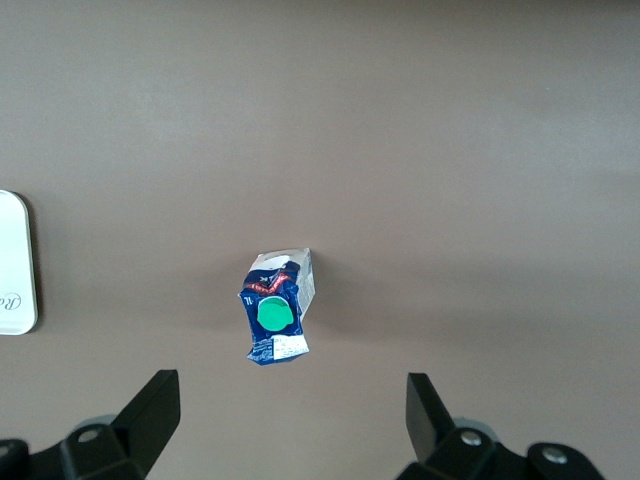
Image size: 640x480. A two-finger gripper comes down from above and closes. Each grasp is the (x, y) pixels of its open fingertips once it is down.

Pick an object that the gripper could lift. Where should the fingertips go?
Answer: [[244, 320], [311, 308]]

